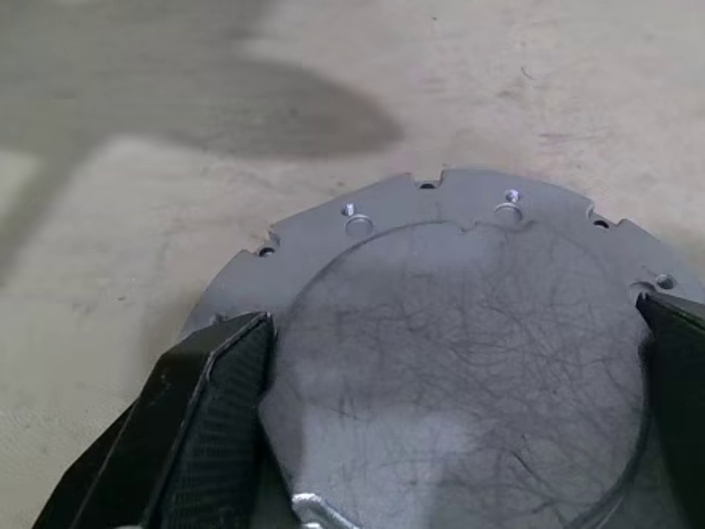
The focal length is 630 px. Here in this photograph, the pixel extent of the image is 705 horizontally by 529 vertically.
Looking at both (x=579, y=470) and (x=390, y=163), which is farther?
(x=390, y=163)

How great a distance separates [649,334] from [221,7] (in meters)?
0.179

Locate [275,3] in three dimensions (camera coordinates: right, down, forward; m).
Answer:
(-0.026, -0.088, 0.216)

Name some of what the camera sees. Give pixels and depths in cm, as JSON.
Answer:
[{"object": "lid", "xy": [461, 392], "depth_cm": 9.1}]

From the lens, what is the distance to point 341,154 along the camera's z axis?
0.177 metres

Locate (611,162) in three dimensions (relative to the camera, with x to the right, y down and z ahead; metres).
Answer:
(0.071, -0.028, 0.167)

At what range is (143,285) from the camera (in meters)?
0.157

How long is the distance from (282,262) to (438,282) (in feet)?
0.093

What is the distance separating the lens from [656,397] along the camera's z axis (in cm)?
9.1

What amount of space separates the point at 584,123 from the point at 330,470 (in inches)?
5.25

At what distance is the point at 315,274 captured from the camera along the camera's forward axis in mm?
110

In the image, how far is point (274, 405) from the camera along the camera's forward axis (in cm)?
9.3

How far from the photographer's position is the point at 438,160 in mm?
173

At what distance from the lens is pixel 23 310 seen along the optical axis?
157mm

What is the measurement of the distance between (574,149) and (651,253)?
6.9 centimetres

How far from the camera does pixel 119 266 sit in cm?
16.1

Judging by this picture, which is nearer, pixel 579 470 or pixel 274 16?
pixel 579 470
